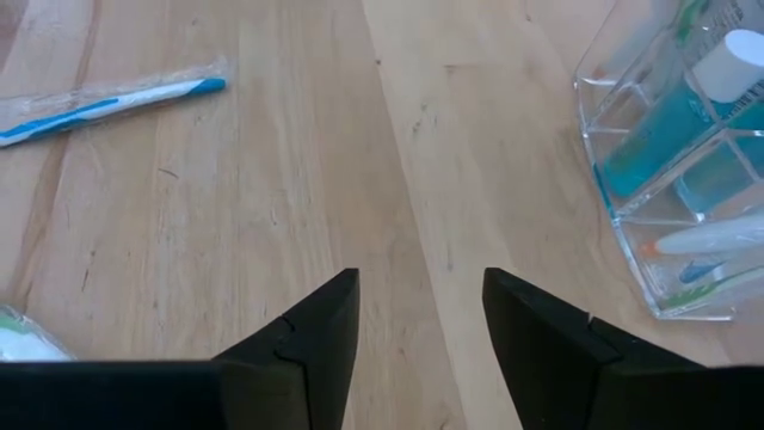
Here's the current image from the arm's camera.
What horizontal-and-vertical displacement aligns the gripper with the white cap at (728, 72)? Right by 13.3 centimetres, up by 5.6 centimetres.
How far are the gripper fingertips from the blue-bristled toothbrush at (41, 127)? About 23.4 centimetres.
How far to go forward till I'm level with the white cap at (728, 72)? About 7.4 centimetres.
